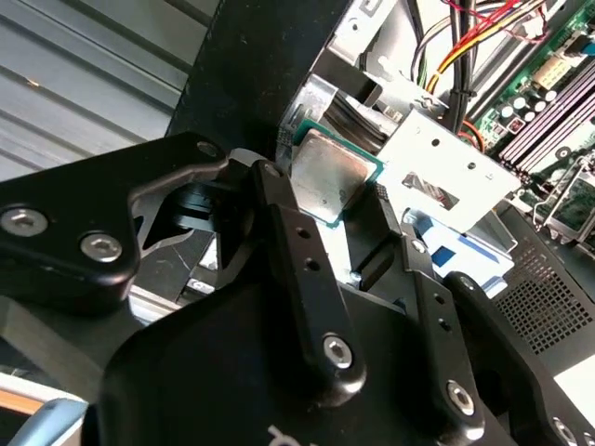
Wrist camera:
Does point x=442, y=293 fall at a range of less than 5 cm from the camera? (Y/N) N
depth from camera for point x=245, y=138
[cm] ~13.8 cm
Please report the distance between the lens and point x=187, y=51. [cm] ~28.6 cm
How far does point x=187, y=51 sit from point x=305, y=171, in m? ~0.198 m
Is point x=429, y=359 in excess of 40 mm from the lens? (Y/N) Y
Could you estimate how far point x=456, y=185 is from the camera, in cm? ~16.0 cm
